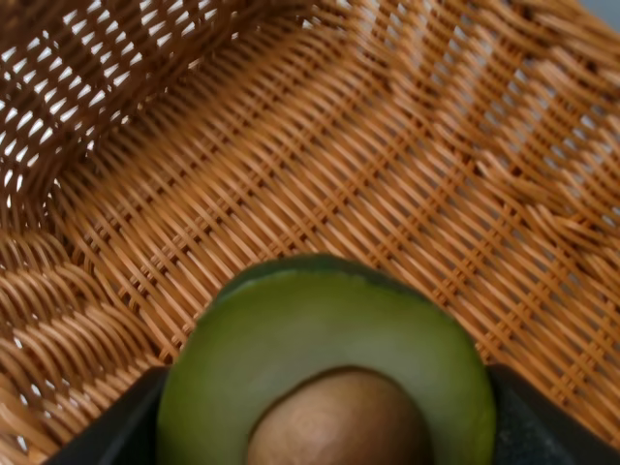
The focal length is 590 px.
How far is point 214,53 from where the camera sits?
0.246 m

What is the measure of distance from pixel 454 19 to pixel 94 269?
0.522 ft

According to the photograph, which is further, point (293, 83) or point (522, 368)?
point (293, 83)

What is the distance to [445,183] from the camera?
0.747 feet

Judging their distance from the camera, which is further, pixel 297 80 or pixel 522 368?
pixel 297 80

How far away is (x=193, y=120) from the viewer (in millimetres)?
240

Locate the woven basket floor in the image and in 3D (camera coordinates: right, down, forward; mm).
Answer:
(292, 165), at (-8, -27, 233)

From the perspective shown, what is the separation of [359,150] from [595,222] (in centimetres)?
8.9

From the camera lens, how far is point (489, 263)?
219mm

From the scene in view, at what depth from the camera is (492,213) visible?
0.224 m

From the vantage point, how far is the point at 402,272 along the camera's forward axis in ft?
0.720

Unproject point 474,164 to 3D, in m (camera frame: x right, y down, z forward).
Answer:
(0.062, -0.027, 0.227)

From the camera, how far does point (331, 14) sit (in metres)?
0.242

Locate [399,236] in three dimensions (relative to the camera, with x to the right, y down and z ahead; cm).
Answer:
(3.3, 0.1, 22.2)

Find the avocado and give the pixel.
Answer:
(329,368)

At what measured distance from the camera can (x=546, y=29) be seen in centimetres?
19.0

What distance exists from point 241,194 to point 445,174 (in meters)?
0.080
